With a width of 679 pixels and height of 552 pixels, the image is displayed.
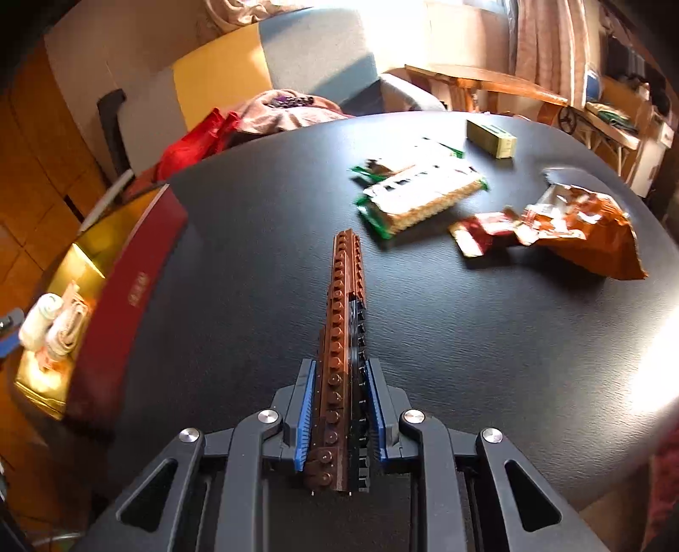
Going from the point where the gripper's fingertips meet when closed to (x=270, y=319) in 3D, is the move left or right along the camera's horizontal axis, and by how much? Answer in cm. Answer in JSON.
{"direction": "left", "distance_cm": 4.8}

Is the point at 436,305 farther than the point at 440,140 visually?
No

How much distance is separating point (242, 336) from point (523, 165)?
0.36 m

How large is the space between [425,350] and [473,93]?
920 mm

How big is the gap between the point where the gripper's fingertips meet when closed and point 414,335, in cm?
4.9

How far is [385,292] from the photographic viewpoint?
0.551ft

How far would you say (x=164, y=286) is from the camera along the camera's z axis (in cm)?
21.6

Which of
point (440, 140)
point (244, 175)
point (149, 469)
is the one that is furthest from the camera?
point (244, 175)

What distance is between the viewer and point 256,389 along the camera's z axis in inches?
5.73

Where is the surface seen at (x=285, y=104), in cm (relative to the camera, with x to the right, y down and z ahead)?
(-14.6, -53.4, 56.5)

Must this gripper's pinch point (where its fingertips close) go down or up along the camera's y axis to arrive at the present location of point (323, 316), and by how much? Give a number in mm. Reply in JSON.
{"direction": "up", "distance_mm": 24}

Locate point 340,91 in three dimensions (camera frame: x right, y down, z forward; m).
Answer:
(0.005, -0.725, 0.709)

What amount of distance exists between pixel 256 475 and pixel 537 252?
22.6 cm

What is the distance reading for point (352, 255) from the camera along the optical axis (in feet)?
0.48

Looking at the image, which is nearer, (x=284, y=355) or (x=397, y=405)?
(x=397, y=405)

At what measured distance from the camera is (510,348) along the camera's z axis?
0.13m

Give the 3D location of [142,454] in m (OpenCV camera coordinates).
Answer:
(-0.143, 0.114, 0.123)

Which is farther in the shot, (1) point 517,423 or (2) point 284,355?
(2) point 284,355

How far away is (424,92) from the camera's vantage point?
0.47 m

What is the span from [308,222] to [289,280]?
0.214ft

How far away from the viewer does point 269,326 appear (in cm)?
17.0

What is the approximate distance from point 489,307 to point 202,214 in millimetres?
315

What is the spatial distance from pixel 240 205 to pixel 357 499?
29.1cm

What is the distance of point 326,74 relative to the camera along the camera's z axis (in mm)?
662

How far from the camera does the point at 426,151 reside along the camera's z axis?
23.3cm

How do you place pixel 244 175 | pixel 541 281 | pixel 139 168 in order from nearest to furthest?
pixel 541 281 < pixel 244 175 < pixel 139 168

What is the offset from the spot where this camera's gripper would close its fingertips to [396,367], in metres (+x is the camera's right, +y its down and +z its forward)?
(0.031, 0.002, 0.010)
